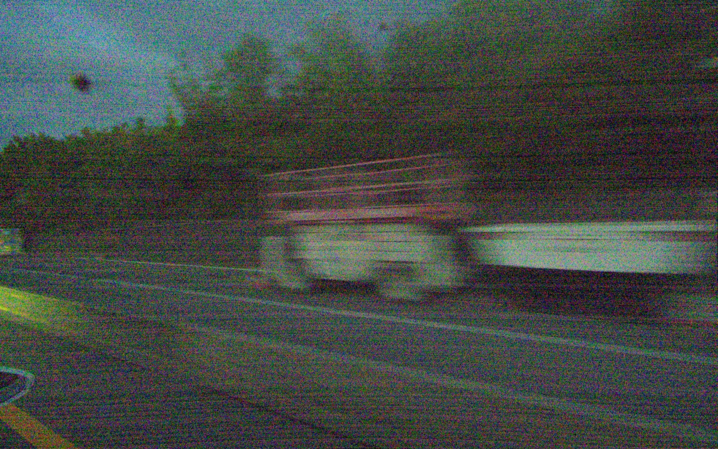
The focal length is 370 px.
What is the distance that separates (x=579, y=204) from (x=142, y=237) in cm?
1869

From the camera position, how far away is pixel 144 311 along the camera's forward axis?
714 centimetres

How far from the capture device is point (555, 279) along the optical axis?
21.5ft

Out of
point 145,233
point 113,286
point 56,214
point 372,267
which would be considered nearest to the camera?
point 372,267

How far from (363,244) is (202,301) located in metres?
3.78

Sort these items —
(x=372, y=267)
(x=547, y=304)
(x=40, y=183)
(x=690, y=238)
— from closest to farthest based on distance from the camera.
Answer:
(x=690, y=238) < (x=547, y=304) < (x=372, y=267) < (x=40, y=183)

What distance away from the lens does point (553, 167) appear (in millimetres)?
12182

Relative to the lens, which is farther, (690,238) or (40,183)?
(40,183)

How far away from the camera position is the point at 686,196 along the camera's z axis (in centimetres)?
735

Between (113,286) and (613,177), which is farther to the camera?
(113,286)

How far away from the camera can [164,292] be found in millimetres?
9494

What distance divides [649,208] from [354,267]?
631 cm

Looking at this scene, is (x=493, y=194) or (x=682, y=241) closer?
(x=682, y=241)

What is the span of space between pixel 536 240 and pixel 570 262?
654 millimetres

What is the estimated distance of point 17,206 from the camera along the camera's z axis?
33.0 metres

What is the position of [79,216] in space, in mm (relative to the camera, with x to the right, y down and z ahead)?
(-19951, -1044, 26109)

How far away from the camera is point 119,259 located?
18.7m

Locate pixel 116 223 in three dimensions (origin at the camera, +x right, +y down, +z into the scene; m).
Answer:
(-15.23, -0.49, 23.02)

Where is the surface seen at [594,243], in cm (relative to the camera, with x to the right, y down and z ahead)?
(394, 19, 616)

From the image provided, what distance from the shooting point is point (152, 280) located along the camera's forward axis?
11.7 metres

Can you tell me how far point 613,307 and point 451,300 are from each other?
3031 mm

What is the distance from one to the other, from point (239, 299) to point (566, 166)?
9.24 meters

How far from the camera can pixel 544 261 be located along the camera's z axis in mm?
6626
